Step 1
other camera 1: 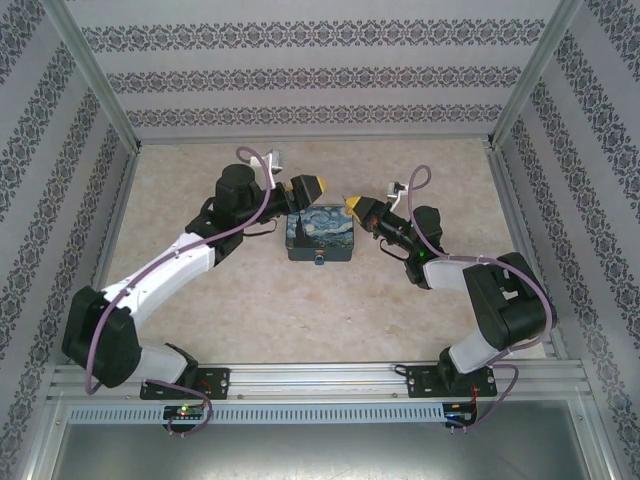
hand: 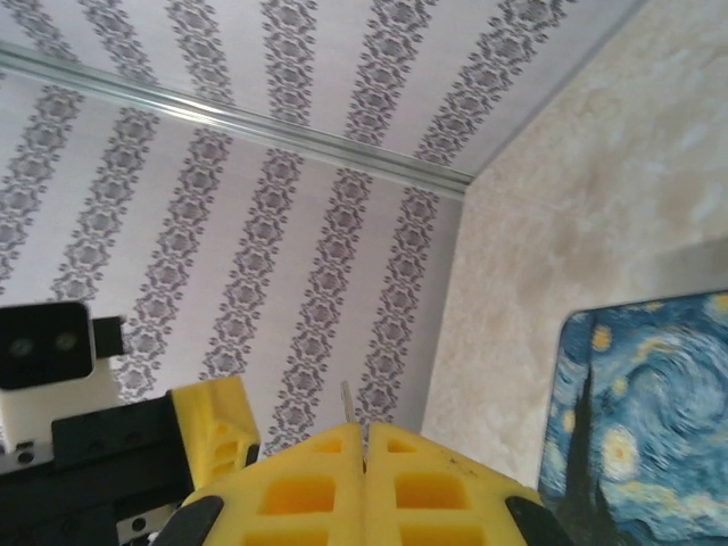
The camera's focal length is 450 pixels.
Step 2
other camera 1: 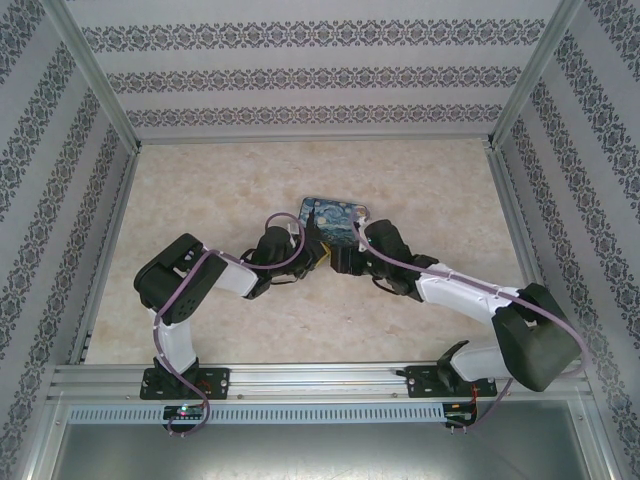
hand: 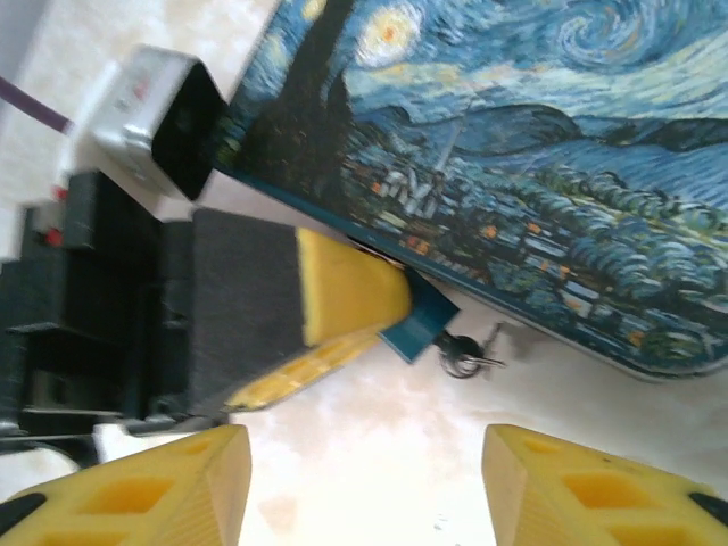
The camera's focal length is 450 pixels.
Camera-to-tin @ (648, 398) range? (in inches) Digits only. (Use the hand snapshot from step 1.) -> 7.2
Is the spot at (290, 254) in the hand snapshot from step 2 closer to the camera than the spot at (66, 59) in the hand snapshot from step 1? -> yes
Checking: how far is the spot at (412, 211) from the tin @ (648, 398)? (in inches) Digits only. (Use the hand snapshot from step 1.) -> 27.3
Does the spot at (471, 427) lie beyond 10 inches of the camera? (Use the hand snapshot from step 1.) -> yes
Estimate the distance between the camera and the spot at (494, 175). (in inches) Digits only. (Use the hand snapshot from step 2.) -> 4.3
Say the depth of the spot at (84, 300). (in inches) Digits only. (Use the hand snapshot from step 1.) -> 29.1
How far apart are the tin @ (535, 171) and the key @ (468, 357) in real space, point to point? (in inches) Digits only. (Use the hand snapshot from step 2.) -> 3.3
